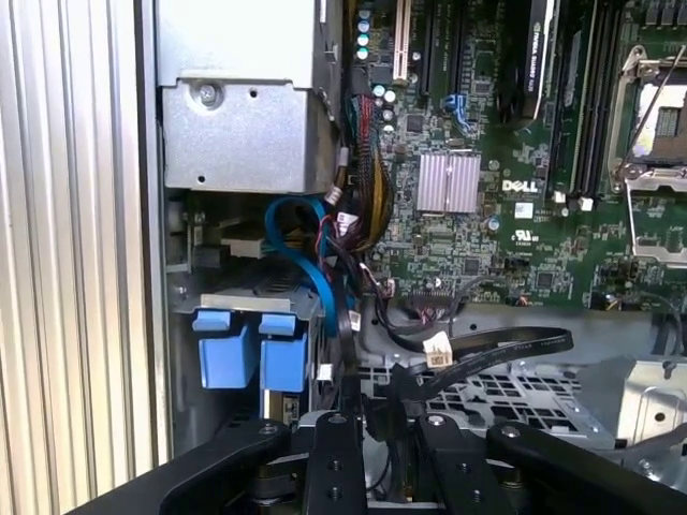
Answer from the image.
distance camera to the motherboard at pixel <505, 161>:
31 cm
point <549, 351> depth (from camera):
20 cm
point <20, 158> distance from lens:
35 cm
true distance point <546, 376> to point <549, 351>:
18 cm
depth of point <128, 362>:
38 cm
